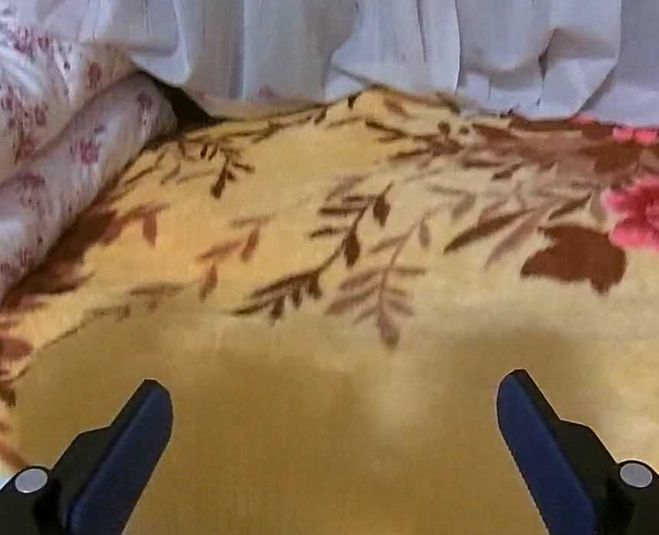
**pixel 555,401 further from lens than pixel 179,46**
no

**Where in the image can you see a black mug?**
I can't spot any black mug.

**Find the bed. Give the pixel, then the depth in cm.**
280,417, 27 centimeters

